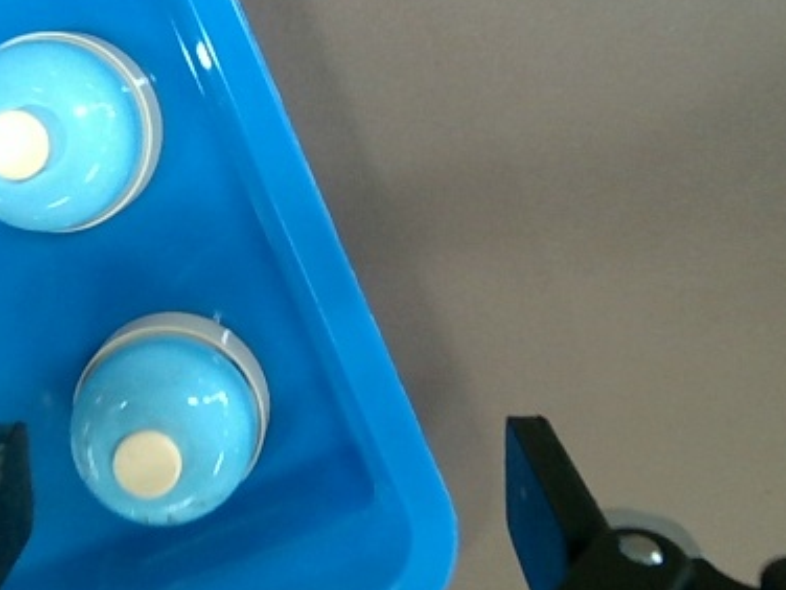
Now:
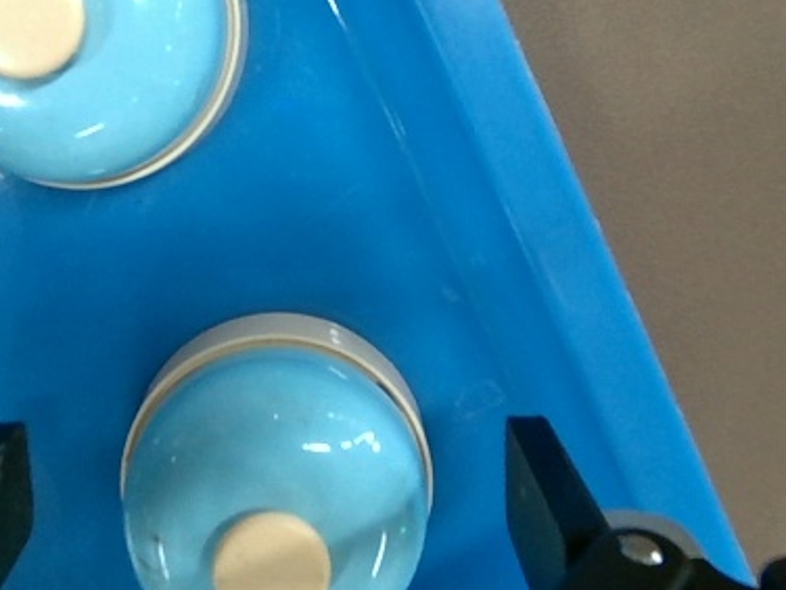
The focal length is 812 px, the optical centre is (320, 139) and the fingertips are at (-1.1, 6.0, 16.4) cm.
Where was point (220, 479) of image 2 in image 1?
[122, 411]
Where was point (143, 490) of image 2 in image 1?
[81, 417]
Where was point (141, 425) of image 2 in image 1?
[85, 379]
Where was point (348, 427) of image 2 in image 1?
[200, 383]
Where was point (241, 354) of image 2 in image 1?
[145, 338]
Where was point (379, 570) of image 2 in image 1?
[216, 467]
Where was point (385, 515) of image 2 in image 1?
[220, 434]
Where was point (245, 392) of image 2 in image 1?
[142, 361]
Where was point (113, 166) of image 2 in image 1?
[76, 220]
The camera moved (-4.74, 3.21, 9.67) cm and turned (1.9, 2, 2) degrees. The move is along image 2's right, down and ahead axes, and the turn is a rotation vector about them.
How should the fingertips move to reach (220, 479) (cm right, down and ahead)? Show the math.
In image 1: (122, 411)
Lens distortion: small
Corrected for the turn = (122, 411) rotated by (-1.9, -2, -2) degrees = (99, 451)
Shift in x = 99 - 220 = -121 px
Pixels from centre = 99 - 320 = -221 px
Depth = (focal length × move right - pixels from centre × move ahead) / shift = (812 × (-4.74) - (-221) × 9.67) / (-121) = (-3848.88 - (-2137.07)) / (-121) = -1711.81 / (-121) = 14.1 cm
Right of the camera = (x - centre x) × depth / focal length = (220 - 320) × 14.1 / 812 = -1.7 cm
Down from the camera = (y - centre y) × depth / focal length = (479 - 139) × 14.1 / 812 = 5.9 cm
Offset = (right, down, depth) - fingertips = (-1.7, 5.9, 14.1) - (-1.1, 6.0, 16.4) = (-0.6, -0.1, -2.3) cm
Is that point where the fingertips would close? yes
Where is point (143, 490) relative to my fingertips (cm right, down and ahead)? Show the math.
In image 1: (81, 417)
Lens distortion: small
Corrected for the turn = (81, 417) rotated by (-1.9, -2, -2) degrees = (57, 460)
Shift in x = 57 - 143 = -86 px
Pixels from centre = 57 - 320 = -263 px
Depth = (focal length × move right - pixels from centre × move ahead) / shift = (812 × (-4.74) - (-263) × 9.67) / (-86) = (-3848.88 - (-2543.21)) / (-86) = -1305.67 / (-86) = 15.2 cm
Right of the camera = (x - centre x) × depth / focal length = (143 - 320) × 15.2 / 812 = -3.3 cm
Down from the camera = (y - centre y) × depth / focal length = (490 - 139) × 15.2 / 812 = 6.6 cm
Offset = (right, down, depth) - fingertips = (-3.3, 6.6, 15.2) - (-1.1, 6.0, 16.4) = (-2.2, 0.6, -1.2) cm
Is that point where the fingertips would close? maybe
